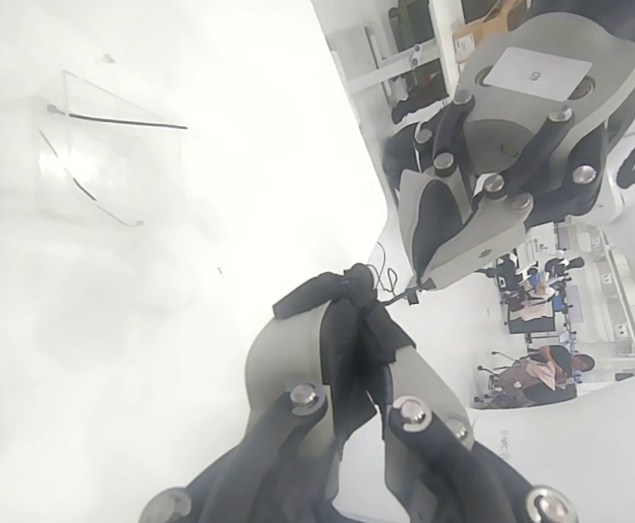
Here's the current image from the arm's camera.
Q1. Work out how far point (399,267) is from the camera's viewpoint. Measure in centimetres. No need to be exact.
A1. About 263 cm

Q2. How much more remote from the camera is point (628,107) than point (321,436), in centimetres? No need to be exact.
A2. About 8 cm

Q3. Point (628,107) and point (399,267): distance, in centimetres? No need to be exact.
A3. About 251 cm

Q4. depth from camera for point (450,357)
Measure in centimetres. No need to be exact.
A4. About 336 cm

Q5. If I'm looking through this camera, how far away is point (546,94), in centimetres? No need to be exact.
A5. About 17 cm

Q6. Depth to point (287,271), please. Measure in centimetres. No need to be exact.
A6. About 54 cm

Q7. Less than 100 cm between the lens and point (223,157)? Answer yes or no.
A7. Yes

Q8. how far is it point (546,94) to point (223,157)
Measure in centimetres. No need to be exact.
A8. About 38 cm

